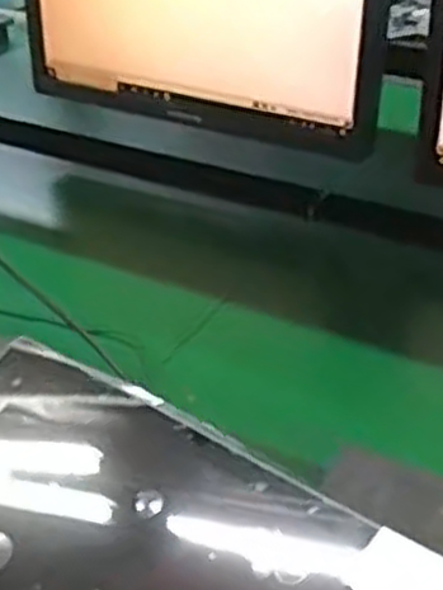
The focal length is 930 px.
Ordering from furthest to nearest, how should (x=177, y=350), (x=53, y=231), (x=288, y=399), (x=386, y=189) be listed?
(x=53, y=231) > (x=386, y=189) > (x=177, y=350) > (x=288, y=399)

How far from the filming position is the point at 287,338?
701 millimetres

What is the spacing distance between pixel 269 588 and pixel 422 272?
23.35 inches

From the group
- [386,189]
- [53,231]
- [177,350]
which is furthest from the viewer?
[53,231]

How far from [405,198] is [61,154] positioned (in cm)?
35.5

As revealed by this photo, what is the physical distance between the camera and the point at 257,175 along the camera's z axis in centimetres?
88.9

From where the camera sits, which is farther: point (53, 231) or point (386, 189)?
point (53, 231)

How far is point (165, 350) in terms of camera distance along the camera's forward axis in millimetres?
706

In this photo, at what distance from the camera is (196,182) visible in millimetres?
921

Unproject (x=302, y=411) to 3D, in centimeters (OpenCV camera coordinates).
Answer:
(5.4, 7.8, 62.6)

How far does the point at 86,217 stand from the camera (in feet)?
3.15

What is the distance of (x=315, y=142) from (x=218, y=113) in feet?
0.32

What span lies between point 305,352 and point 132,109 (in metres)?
0.35

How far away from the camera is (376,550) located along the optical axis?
0.30 m

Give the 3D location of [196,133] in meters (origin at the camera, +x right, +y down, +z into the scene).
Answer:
(-0.025, -0.155, 0.900)

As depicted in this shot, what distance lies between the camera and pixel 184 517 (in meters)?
0.33

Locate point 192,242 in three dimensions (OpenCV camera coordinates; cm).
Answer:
(-3.0, -5.2, 94.1)

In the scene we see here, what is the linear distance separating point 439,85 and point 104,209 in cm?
36.7

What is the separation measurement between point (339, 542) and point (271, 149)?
60.7cm

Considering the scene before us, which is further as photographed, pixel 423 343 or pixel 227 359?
pixel 423 343

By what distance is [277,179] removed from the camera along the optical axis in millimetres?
888

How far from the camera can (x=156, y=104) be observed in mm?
901

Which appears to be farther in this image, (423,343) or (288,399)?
(423,343)
